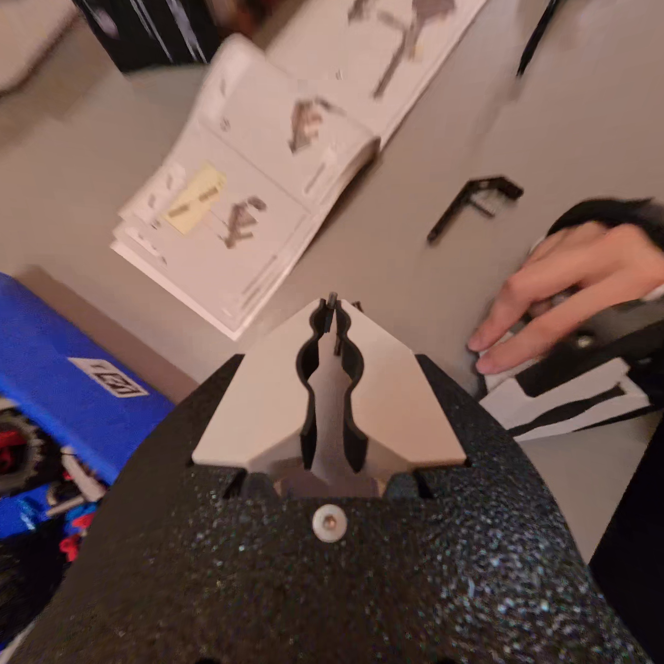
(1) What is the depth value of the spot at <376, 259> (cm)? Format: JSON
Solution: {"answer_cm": 21.9}
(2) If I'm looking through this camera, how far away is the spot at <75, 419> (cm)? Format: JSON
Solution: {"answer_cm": 12.0}
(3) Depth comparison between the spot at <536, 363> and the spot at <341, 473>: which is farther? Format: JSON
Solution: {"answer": "spot at <341, 473>"}
